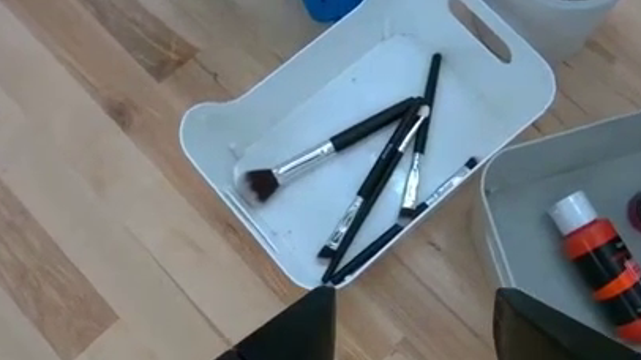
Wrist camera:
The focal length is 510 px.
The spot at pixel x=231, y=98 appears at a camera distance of 40.0 centimetres.
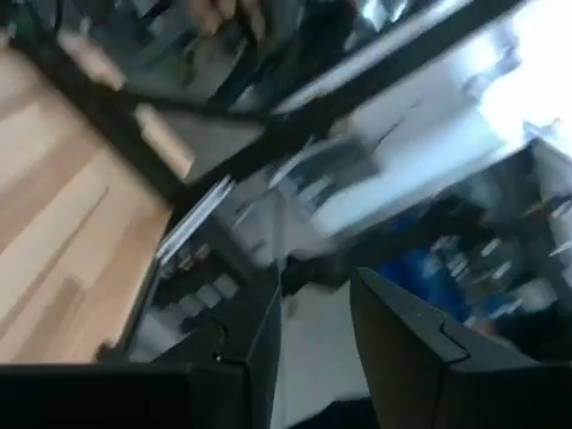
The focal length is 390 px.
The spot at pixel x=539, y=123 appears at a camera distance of 359.4 centimetres.
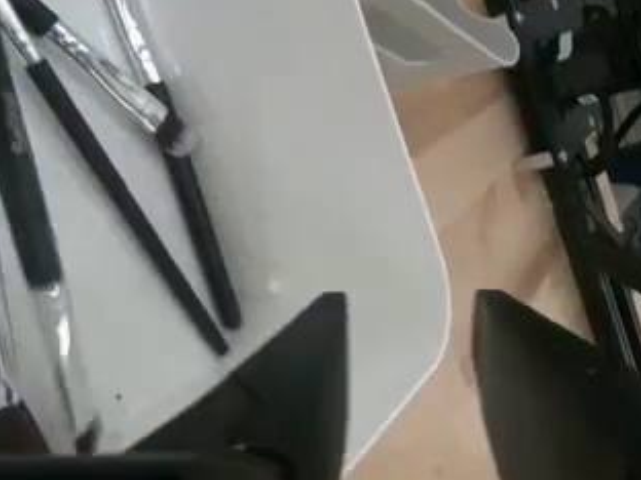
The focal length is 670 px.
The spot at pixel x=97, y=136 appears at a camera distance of 19.8 centimetres.
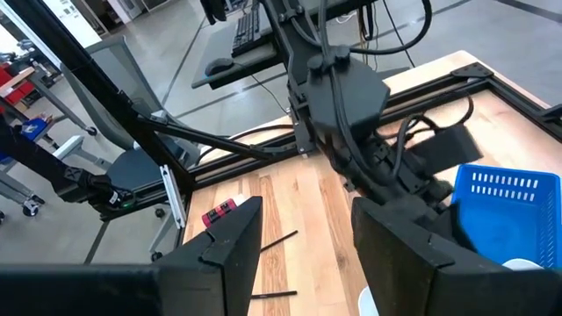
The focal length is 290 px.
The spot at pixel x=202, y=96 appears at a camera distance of 316.6 centimetres.
